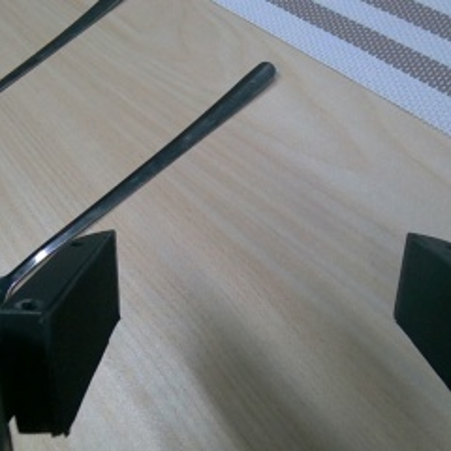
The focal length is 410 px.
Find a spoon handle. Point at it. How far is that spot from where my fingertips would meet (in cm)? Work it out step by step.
Where the fingertips would meet: pixel (249, 249), depth ≈ 11.2 cm
Spoon handle: pixel (254, 81), depth ≈ 16.8 cm
Forward = object depth - fingertip depth = 16.8 - 11.2 = 5.6 cm
Right of the fingertips ≈ 0.7 cm
Down from the fingertips ≈ -6.6 cm
Distance = sqrt(forward^2 + right^2 + down^2) = sqrt(5.6^2 + 0.7^2 + (-6.6)^2) = 8.7 cm
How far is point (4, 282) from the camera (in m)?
0.150
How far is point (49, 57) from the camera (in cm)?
20.5
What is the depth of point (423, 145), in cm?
14.2
